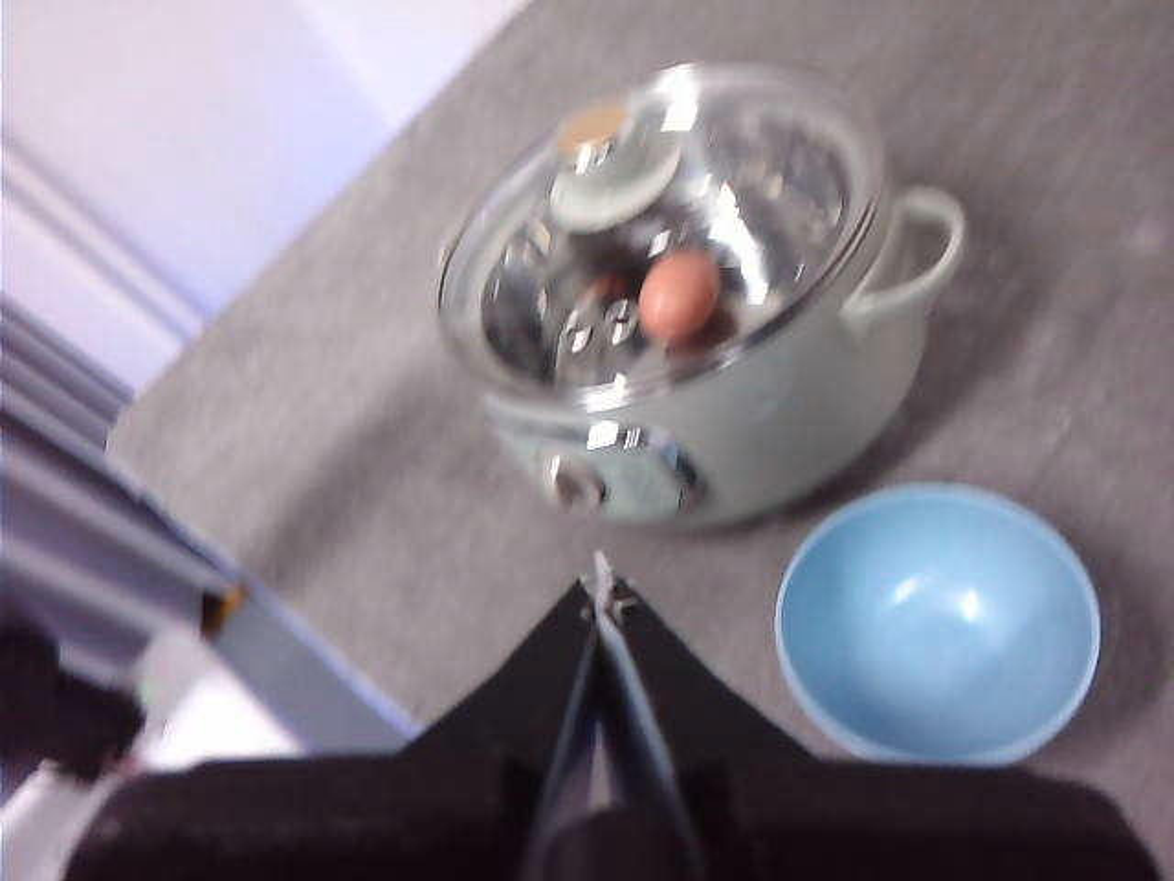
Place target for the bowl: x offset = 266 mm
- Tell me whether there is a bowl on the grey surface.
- Yes, there is a bowl on the grey surface.
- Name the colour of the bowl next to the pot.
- The bowl is light blue.
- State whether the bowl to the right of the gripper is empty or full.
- The bowl is empty.
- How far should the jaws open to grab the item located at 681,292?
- 4 centimeters
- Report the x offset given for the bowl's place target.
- The x offset for the bowl's place target is 266 mm.
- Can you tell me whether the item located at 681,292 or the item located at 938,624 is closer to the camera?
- the item located at 938,624
